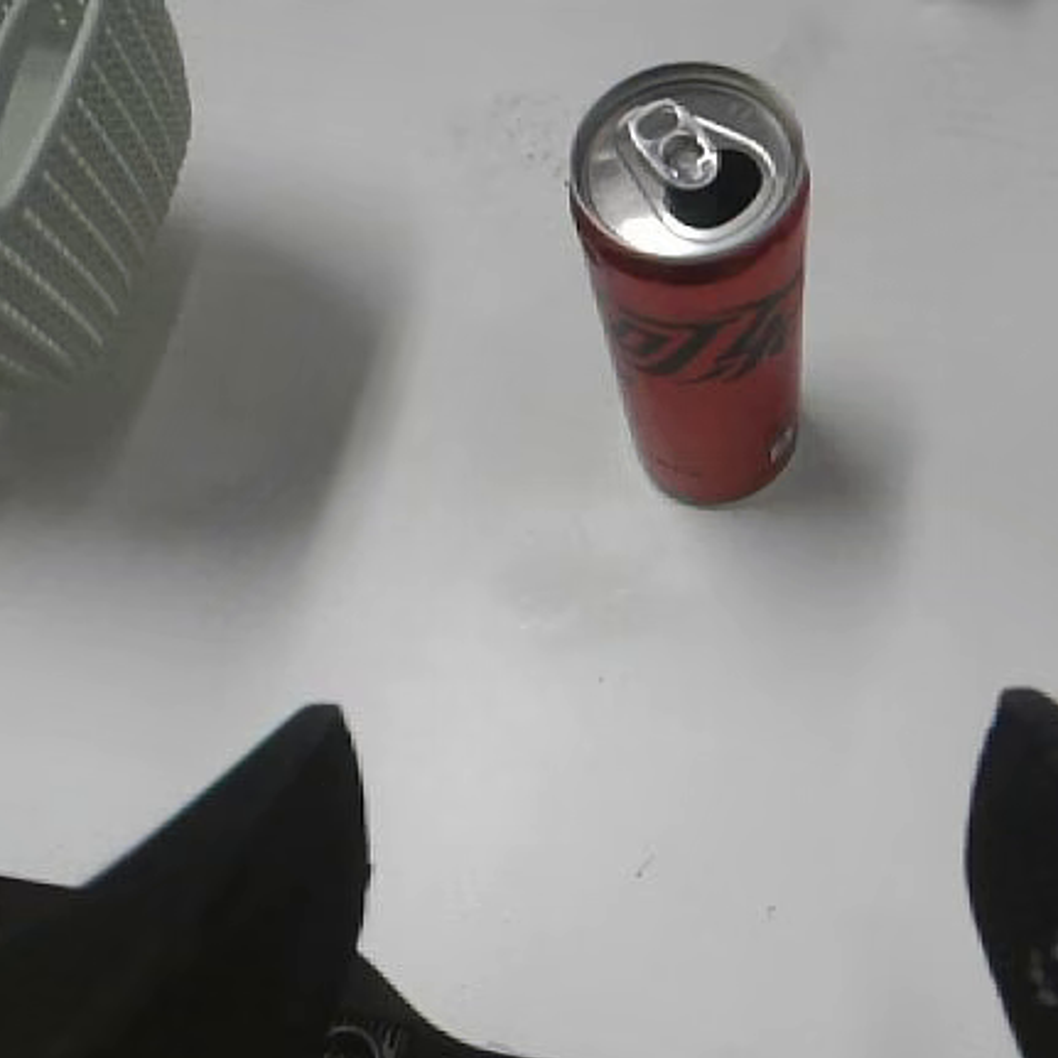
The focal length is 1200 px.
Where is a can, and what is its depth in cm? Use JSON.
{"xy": [686, 165], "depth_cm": 26.7}
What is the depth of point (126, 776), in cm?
37.2
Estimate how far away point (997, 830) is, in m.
0.112
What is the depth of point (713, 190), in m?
0.266
